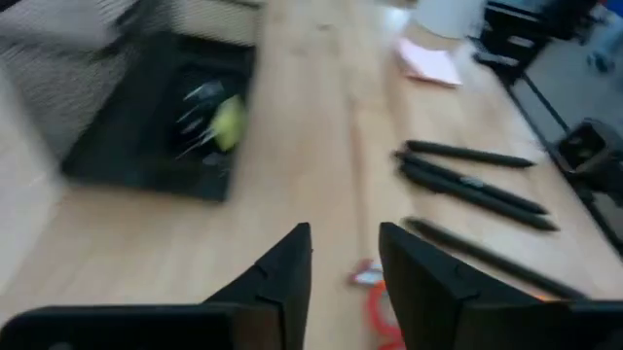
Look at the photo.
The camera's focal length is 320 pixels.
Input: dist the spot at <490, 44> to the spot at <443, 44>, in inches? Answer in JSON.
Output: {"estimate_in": 8.8}
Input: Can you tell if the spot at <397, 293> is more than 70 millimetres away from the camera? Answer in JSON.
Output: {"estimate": true}
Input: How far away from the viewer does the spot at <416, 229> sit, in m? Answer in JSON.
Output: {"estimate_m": 0.250}
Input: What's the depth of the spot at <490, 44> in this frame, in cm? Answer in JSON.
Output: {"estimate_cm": 65.4}
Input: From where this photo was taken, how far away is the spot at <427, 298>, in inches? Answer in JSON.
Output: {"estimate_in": 2.7}
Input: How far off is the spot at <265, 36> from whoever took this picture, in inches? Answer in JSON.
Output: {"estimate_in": 15.5}
